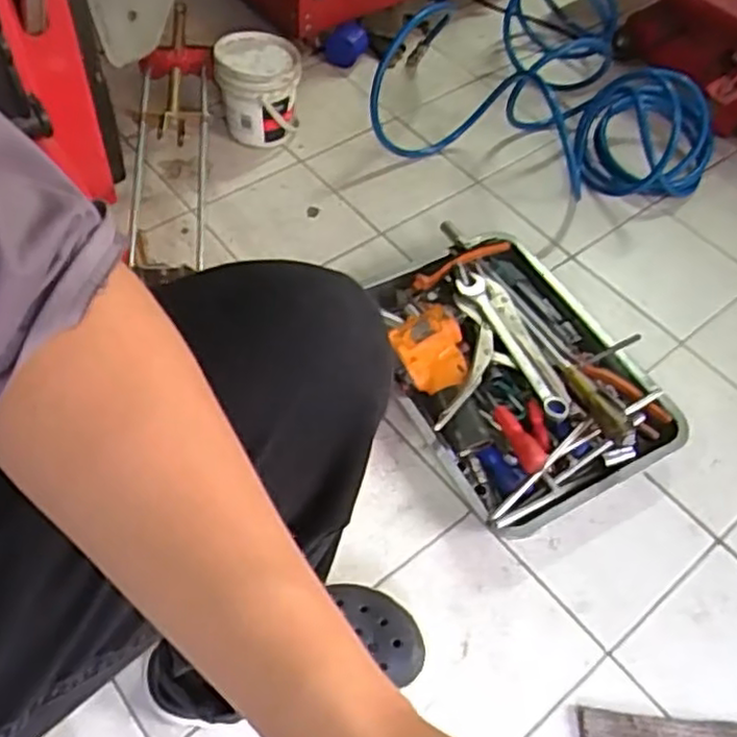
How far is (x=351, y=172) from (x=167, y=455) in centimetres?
96.3

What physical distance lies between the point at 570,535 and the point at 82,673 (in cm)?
59.5

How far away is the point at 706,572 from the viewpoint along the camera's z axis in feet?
2.663

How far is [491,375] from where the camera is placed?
861 millimetres

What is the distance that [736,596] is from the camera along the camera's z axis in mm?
799

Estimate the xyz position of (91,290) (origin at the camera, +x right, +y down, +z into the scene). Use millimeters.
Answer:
(-100, -28, 261)

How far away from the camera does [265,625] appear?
219 millimetres

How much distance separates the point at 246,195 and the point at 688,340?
66.7 centimetres

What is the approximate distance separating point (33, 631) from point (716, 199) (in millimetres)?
1175

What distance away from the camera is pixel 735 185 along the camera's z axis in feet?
3.939

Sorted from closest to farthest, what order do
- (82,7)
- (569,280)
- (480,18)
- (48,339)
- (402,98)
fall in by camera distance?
1. (48,339)
2. (82,7)
3. (569,280)
4. (402,98)
5. (480,18)

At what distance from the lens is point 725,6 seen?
130.2 cm

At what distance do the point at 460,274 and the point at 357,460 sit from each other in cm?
61.1

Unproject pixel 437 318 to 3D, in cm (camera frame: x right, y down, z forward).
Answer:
(8.1, -5.9, 86.0)

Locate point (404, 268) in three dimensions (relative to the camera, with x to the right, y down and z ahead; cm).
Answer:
(4.9, -13.4, 97.2)

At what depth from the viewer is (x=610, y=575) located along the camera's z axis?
79.5 cm

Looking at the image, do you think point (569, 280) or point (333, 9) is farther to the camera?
point (333, 9)

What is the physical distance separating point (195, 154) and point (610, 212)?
648 millimetres

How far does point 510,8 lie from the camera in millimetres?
1419

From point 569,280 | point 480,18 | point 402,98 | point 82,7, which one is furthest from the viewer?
point 480,18

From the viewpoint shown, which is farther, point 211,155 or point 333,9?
point 333,9

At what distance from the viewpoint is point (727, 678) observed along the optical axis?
2.435 ft

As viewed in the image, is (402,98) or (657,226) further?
(402,98)
